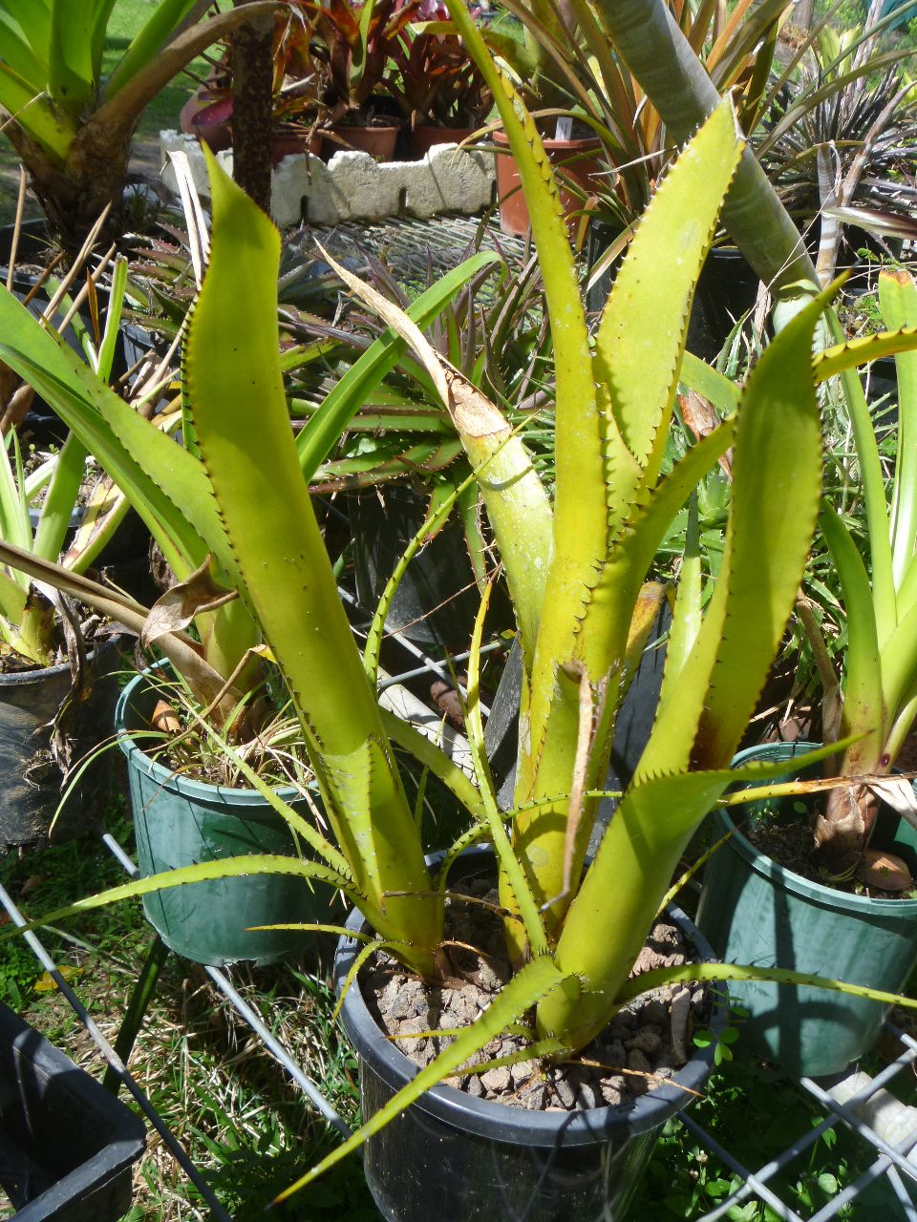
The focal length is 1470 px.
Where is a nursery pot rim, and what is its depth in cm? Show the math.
Position in the image: (506, 1113)
Edges: (349, 1037), (690, 1095)
Span in pixels = √((690 − 349)² + (1095 − 1037)²) = 346 px
True span ≈ 20.3 cm
Depth = focal length × true span ÷ span in pixels = 1470 × 20.3 ÷ 346 = 86.2 cm
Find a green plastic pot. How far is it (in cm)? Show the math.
Position in the image: (210, 838)
Edges: (117, 704), (279, 958)
Span in pixels = √((279 − 117)² + (958 − 704)²) = 301 px
True span ≈ 23.5 cm
Depth = focal length × true span ÷ span in pixels = 1470 × 23.5 ÷ 301 = 114.8 cm
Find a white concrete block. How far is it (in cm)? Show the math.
Position in the image: (357, 183)
Edges: (164, 174), (492, 188)
Span in pixels = √((492 − 164)² + (188 − 174)²) = 328 px
True span ≈ 56.4 cm
Depth = focal length × true span ÷ span in pixels = 1470 × 56.4 ÷ 328 = 252.8 cm
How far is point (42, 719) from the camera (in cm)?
128.2
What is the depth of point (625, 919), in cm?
82.4
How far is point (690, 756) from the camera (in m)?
0.766
